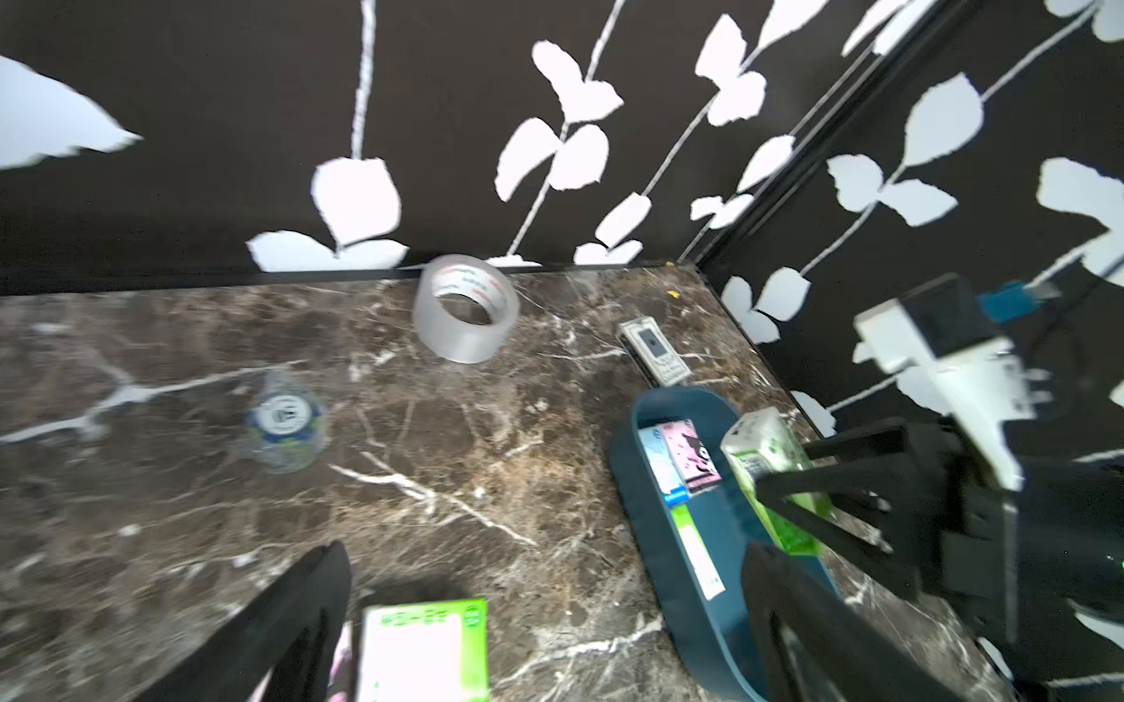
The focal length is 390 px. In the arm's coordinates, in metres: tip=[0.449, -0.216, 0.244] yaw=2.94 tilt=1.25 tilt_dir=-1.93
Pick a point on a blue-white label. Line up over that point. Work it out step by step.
Blue-white label: at (283, 419)
Where the gripper would land: (403, 661)
Gap right in the image ≈ -0.106 m
Gap up in the image ≈ 0.107 m
Image right, in the arm's axes = (cos(yaw), sin(yaw)) = (cos(2.94), sin(2.94)) = (-0.980, 0.200)
Image up, in the arm's axes = (-sin(yaw), cos(yaw)) = (-0.200, -0.980)
Move = gap right * image right + gap up * image up = -0.106 * (-0.980, 0.200) + 0.107 * (-0.200, -0.980) = (0.082, -0.126) m
New position = tip + move = (0.449, -0.216) + (0.082, -0.126) = (0.531, -0.342) m
Distance to move = sqrt(0.082^2 + (-0.126)^2) = 0.150 m
Lined up before moving (within 0.02 m)? 0.150 >= 0.02, so no
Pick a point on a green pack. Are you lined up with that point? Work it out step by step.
Green pack: at (425, 651)
Where the gripper would land: (403, 661)
Gap right in the image ≈ 0.012 m
Gap up in the image ≈ 0.006 m
Image right, in the arm's axes = (cos(yaw), sin(yaw)) = (cos(2.94), sin(2.94)) = (-0.980, 0.200)
Image up, in the arm's axes = (-sin(yaw), cos(yaw)) = (-0.200, -0.980)
Move = gap right * image right + gap up * image up = 0.012 * (-0.980, 0.200) + 0.006 * (-0.200, -0.980) = (-0.013, -0.003) m
New position = tip + move = (0.449, -0.216) + (-0.013, -0.003) = (0.436, -0.219) m
Distance to move = sqrt((-0.013)^2 + (-0.003)^2) = 0.013 m
Lined up (within 0.02 m)? 0.013 < 0.02, so yes
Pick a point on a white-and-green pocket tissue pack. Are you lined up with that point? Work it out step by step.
White-and-green pocket tissue pack: at (766, 450)
Where the gripper would land: (403, 661)
Gap right in the image ≈ 0.166 m
Gap up in the image ≈ 0.089 m
Image right, in the arm's axes = (cos(yaw), sin(yaw)) = (cos(2.94), sin(2.94)) = (-0.980, 0.200)
Image up, in the arm's axes = (-sin(yaw), cos(yaw)) = (-0.200, -0.980)
Move = gap right * image right + gap up * image up = 0.166 * (-0.980, 0.200) + 0.089 * (-0.200, -0.980) = (-0.180, -0.054) m
New position = tip + move = (0.449, -0.216) + (-0.180, -0.054) = (0.269, -0.270) m
Distance to move = sqrt((-0.180)^2 + (-0.054)^2) = 0.188 m
Lined up (within 0.02 m)? 0.188 >= 0.02, so no
